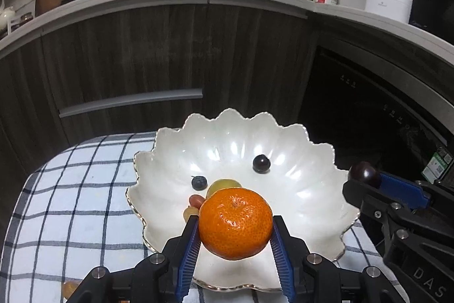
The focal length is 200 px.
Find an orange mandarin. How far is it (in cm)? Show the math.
Position in the image: (236, 223)
Edges: (198, 223), (272, 223)
Size in pixels = 272 - 198 = 74 px
True size ≈ 4.0 cm
Distance from the camera = focal length · true size / size in pixels = 200 · 4.0 / 74 = 10.8 cm
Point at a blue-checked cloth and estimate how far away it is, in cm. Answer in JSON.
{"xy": [72, 209], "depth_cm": 23.3}
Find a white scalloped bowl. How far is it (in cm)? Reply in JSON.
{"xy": [310, 175], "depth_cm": 29.6}
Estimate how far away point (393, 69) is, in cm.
34.1
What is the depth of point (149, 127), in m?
0.726
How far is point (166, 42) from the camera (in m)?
0.530
